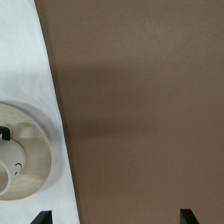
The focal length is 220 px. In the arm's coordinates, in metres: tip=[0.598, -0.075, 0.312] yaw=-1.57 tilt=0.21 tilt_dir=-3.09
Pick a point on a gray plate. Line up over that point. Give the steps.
Gray plate: at (34, 162)
Going straight down, the gripper lands at: (122, 115)
Offset right in the picture ≈ -0.198 m
Offset up in the picture ≈ -0.101 m
Picture right, in the arm's axes = (cos(yaw), sin(yaw)) = (cos(-1.57), sin(-1.57)) = (0.001, -1.000)
Picture up, in the arm's axes = (-sin(yaw), cos(yaw)) = (1.000, 0.001)
Move = offset right × picture right + offset up × picture up = -0.198 × (0.001, -1.000) + (-0.101) × (1.000, 0.001) = (-0.101, 0.198) m
Goal = tip + move = (0.598, -0.075) + (-0.101, 0.198) = (0.497, 0.123) m
Length of the move = √((-0.101)² + 0.198²) = 0.222 m
Lined up before the move (within 0.02 m)? 0.222 ≥ 0.02, so no
